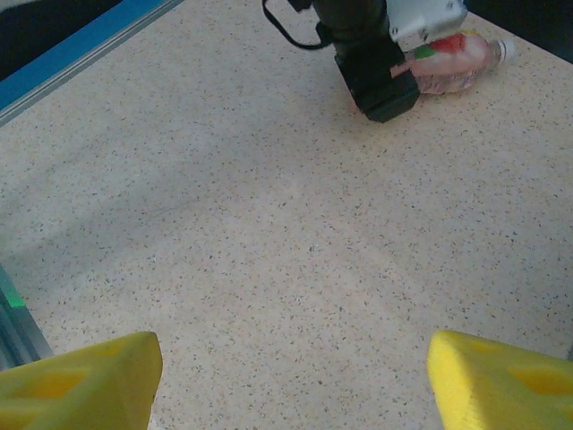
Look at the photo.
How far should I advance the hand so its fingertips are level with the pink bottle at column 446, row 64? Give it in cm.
36.9
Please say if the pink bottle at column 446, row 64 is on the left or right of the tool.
right
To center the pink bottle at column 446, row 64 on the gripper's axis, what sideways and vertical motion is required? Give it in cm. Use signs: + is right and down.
[17.9, -5.4]
